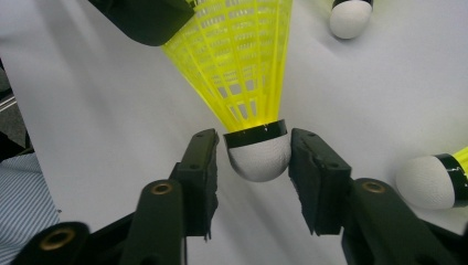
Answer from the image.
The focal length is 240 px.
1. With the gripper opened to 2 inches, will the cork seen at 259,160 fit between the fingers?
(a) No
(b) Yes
b
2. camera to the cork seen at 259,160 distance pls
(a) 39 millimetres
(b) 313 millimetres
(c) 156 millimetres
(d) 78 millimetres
d
